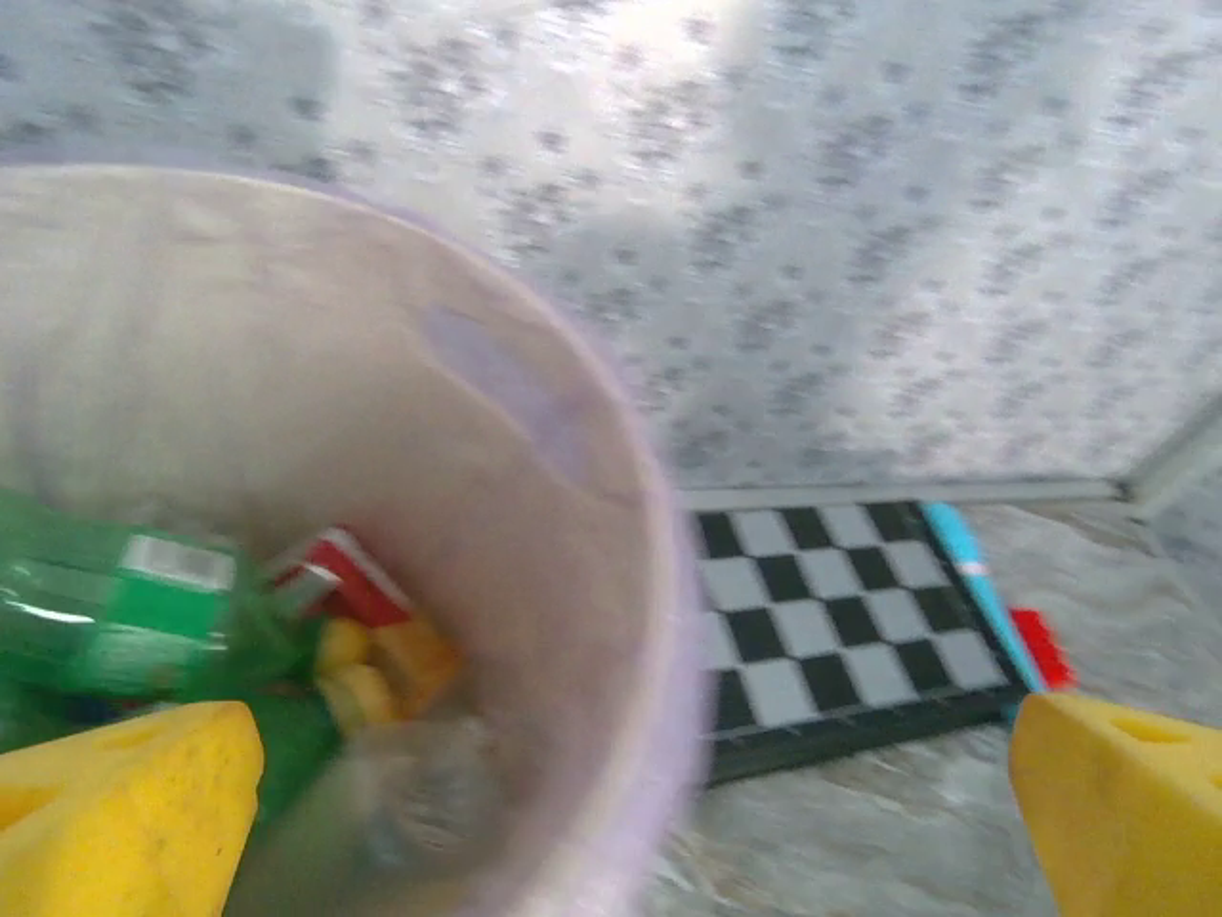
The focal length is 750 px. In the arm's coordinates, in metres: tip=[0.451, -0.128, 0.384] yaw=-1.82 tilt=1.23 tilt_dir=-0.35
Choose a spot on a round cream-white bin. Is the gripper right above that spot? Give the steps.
Round cream-white bin: pixel (260, 358)
Going straight down, the gripper lands at: (537, 882)
Offset right in the image ≈ -0.118 m
Offset up in the image ≈ 0.200 m
Image right, in the arm's axes = (cos(yaw), sin(yaw)) = (cos(-1.82), sin(-1.82)) = (-0.247, -0.969)
Image up, in the arm's axes = (-sin(yaw), cos(yaw)) = (0.969, -0.247)
Move = offset right × image right + offset up × image up = -0.118 × (-0.247, -0.969) + 0.200 × (0.969, -0.247) = (0.223, 0.065) m
New position = tip + move = (0.451, -0.128) + (0.223, 0.065) = (0.674, -0.063) m
Length of the move = √(0.223² + 0.065²) = 0.232 m
Lined up (within 0.02 m)? 0.232 ≥ 0.02, so no
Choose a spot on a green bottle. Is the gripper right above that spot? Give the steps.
Green bottle: pixel (117, 610)
Going straight down, the gripper lands at: (537, 882)
Offset right in the image ≈ -0.134 m
Offset up in the image ≈ 0.098 m
Image right, in the arm's axes = (cos(yaw), sin(yaw)) = (cos(-1.82), sin(-1.82)) = (-0.247, -0.969)
Image up, in the arm's axes = (-sin(yaw), cos(yaw)) = (0.969, -0.247)
Move = offset right × image right + offset up × image up = -0.134 × (-0.247, -0.969) + 0.098 × (0.969, -0.247) = (0.128, 0.106) m
New position = tip + move = (0.451, -0.128) + (0.128, 0.106) = (0.579, -0.022) m
Length of the move = √(0.128² + 0.106²) = 0.166 m
Lined up (within 0.02 m)? 0.166 ≥ 0.02, so no
